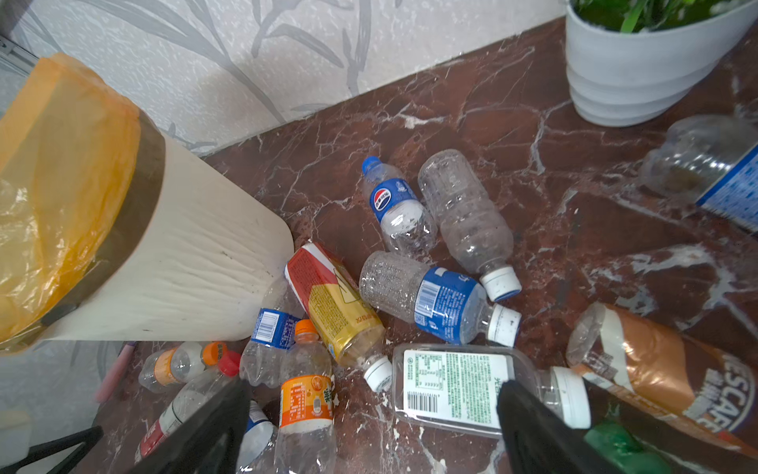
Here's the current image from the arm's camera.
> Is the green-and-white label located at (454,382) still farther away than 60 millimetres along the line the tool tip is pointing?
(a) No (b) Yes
b
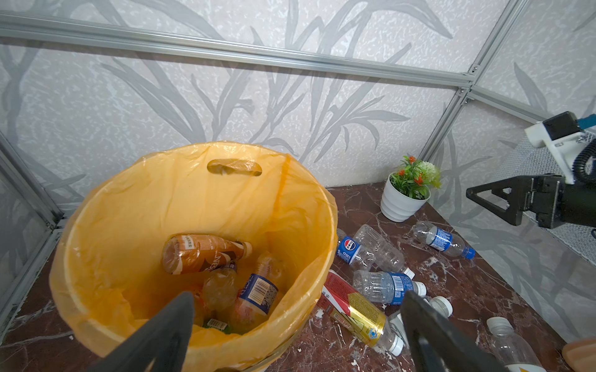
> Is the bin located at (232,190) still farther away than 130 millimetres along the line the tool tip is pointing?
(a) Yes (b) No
a
